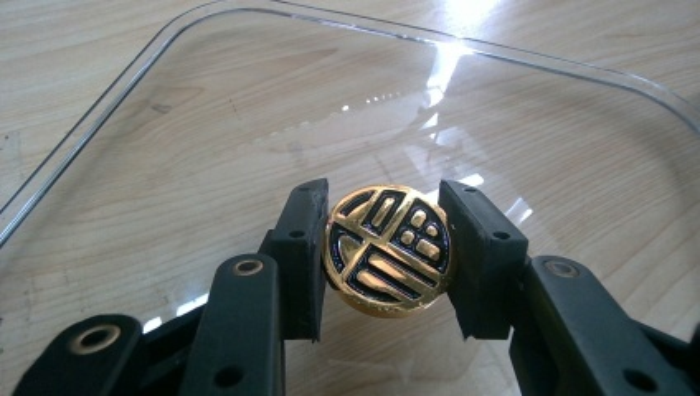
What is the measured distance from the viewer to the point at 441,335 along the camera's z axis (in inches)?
4.62

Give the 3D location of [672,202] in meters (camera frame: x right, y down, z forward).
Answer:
(0.136, 0.002, 0.149)

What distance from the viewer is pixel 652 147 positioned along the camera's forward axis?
0.538ft

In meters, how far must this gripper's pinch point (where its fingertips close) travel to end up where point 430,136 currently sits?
0.066

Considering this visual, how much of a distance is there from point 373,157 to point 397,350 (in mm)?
78

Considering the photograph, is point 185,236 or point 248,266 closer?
point 248,266

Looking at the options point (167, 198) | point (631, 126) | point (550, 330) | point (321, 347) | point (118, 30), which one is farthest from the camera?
point (118, 30)

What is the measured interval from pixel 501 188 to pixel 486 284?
8.4 cm

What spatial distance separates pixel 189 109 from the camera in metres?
0.166

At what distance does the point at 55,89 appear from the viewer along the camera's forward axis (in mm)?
171

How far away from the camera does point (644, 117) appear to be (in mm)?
174

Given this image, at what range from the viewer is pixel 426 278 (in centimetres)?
8.7

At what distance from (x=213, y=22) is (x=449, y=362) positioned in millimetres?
208

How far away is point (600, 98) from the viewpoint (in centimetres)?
18.0

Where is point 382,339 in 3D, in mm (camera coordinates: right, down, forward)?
(11, 46, 116)

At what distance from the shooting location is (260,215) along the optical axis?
0.138 metres

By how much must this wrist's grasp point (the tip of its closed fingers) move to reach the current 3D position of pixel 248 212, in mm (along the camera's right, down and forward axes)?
(-49, -1, 27)

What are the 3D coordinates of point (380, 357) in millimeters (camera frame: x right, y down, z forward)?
(10, 51, 113)

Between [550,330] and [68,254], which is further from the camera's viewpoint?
[68,254]

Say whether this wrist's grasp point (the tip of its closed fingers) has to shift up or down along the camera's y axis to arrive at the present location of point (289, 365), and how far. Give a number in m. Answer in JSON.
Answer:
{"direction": "down", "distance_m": 0.046}

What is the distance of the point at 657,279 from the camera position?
0.130 m

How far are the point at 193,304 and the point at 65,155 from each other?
0.302ft

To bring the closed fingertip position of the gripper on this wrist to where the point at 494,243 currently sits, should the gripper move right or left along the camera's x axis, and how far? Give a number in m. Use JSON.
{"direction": "right", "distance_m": 0.019}

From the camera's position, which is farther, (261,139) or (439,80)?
(439,80)

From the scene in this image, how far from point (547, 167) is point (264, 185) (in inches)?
4.79

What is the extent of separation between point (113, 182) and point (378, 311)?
0.124 meters

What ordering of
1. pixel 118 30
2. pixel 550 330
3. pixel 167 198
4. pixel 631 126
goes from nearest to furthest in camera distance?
1. pixel 550 330
2. pixel 167 198
3. pixel 631 126
4. pixel 118 30
